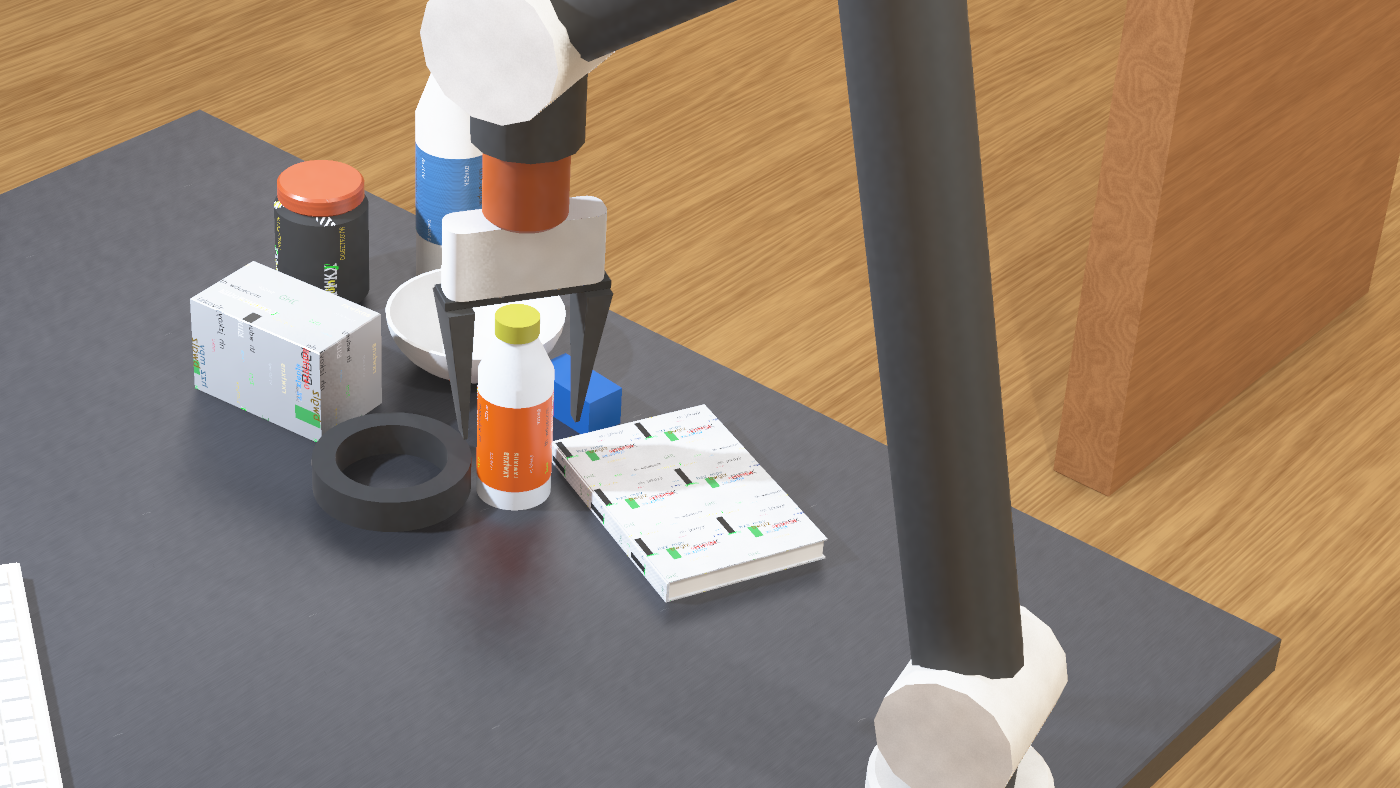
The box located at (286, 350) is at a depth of 1.8m.
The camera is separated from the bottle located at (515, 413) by 1.8m.
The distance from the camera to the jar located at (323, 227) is 2.0m.
